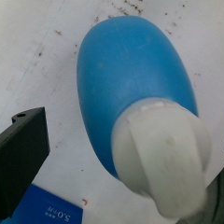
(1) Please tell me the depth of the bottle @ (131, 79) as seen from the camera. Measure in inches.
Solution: 3.0 inches.
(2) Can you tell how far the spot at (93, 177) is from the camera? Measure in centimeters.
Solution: Around 28.2 centimeters.
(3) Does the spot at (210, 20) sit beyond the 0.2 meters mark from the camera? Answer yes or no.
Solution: Yes.
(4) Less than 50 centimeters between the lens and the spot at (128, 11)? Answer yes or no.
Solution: Yes.
